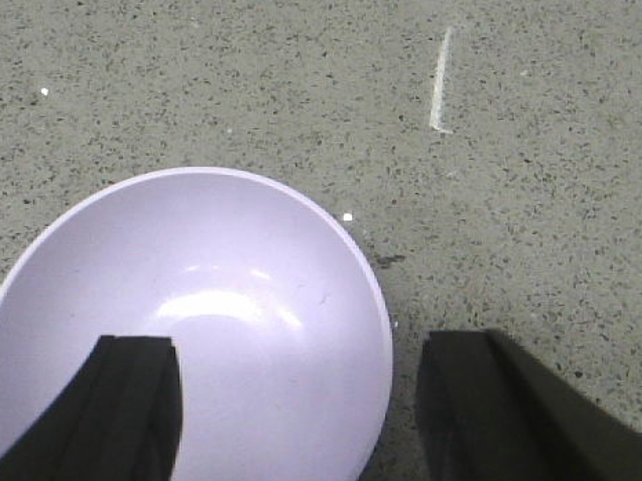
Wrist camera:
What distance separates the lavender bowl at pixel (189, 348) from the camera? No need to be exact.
~27 cm
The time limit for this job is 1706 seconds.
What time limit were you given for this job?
The time limit is 1706 seconds.
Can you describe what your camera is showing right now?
I see an empty, shiny lavender bowl on a speckled grey-brown surface, with two dark gripper fingers at the bottom of the view.
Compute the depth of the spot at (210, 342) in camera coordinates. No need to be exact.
~27 cm
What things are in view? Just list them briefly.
Lavender bowl, speckled surface, two dark gripper fingers
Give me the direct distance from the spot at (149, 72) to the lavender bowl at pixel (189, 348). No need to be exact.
~15 cm
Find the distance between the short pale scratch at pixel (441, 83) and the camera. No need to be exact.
~34 cm
